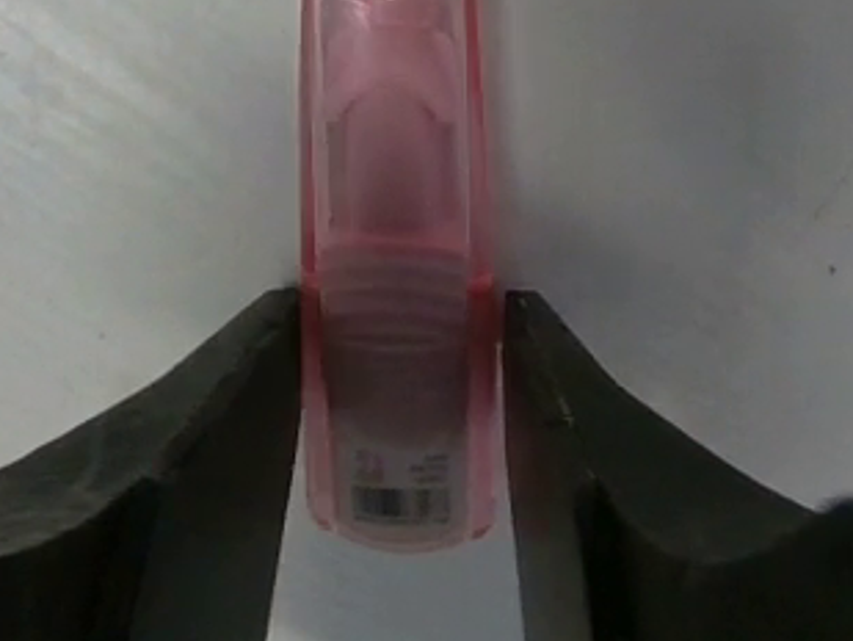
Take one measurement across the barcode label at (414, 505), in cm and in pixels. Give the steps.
Real span: about 1.3 cm
Edges: (354, 505), (448, 505)
Apparent span = 448 - 354 = 94 px
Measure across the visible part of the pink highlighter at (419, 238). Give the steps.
Real span: about 2.4 cm
Edges: (301, 240), (489, 237)
Apparent span = sqrt((489 - 301)^2 + (240 - 237)^2) = 188 px
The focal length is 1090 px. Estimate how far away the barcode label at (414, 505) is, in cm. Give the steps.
Depth = focal length * real span / apparent span = 1090 * 1.3 / 94 = 15.1 cm
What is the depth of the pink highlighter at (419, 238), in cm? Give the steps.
Depth = focal length * real span / apparent span = 1090 * 2.4 / 188 = 13.9 cm
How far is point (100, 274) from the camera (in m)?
0.15
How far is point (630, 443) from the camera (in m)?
0.09
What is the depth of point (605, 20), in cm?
13.3
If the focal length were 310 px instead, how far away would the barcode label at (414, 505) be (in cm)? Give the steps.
Depth = focal length * real span / apparent span = 310 * 1.3 / 94 = 4.3 cm
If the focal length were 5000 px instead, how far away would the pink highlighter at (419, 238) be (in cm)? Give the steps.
Depth = focal length * real span / apparent span = 5000 * 2.4 / 188 = 63.8 cm
